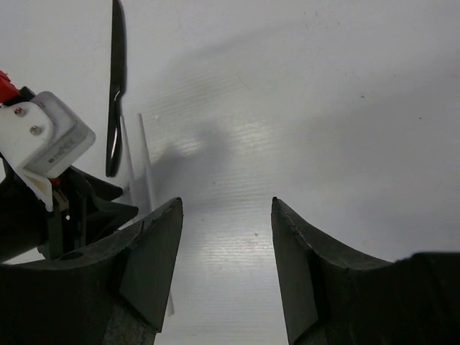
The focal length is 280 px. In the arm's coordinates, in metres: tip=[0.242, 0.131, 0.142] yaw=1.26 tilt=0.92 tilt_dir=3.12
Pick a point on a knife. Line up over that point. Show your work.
Knife: pixel (118, 42)
Spot straight below the gripper: (280, 189)
Gap right in the image: about -0.189 m
Gap up in the image: about 0.167 m
Image right, in the arm's axes = (cos(yaw), sin(yaw)) = (cos(1.26), sin(1.26)) = (0.306, 0.952)
Image up, in the arm's axes = (-sin(yaw), cos(yaw)) = (-0.952, 0.306)
Move = gap right * image right + gap up * image up = -0.189 * (0.306, 0.952) + 0.167 * (-0.952, 0.306) = (-0.217, -0.129) m
Target = tip + move = (0.242, 0.131) + (-0.217, -0.129) = (0.025, 0.002) m
Distance to move = sqrt((-0.217)^2 + (-0.129)^2) = 0.252 m
Already lined up (within 0.02 m)? 0.252 >= 0.02, so no
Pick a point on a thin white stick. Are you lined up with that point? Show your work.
Thin white stick: pixel (147, 164)
Spot straight below the gripper: (280, 189)
Gap right in the image: about -0.152 m
Gap up in the image: about 0.023 m
Image right, in the arm's axes = (cos(yaw), sin(yaw)) = (cos(1.26), sin(1.26)) = (0.306, 0.952)
Image up, in the arm's axes = (-sin(yaw), cos(yaw)) = (-0.952, 0.306)
Move = gap right * image right + gap up * image up = -0.152 * (0.306, 0.952) + 0.023 * (-0.952, 0.306) = (-0.068, -0.138) m
Target = tip + move = (0.242, 0.131) + (-0.068, -0.138) = (0.174, -0.007) m
Distance to move = sqrt((-0.068)^2 + (-0.138)^2) = 0.154 m
Lined up (within 0.02 m)? 0.154 >= 0.02, so no
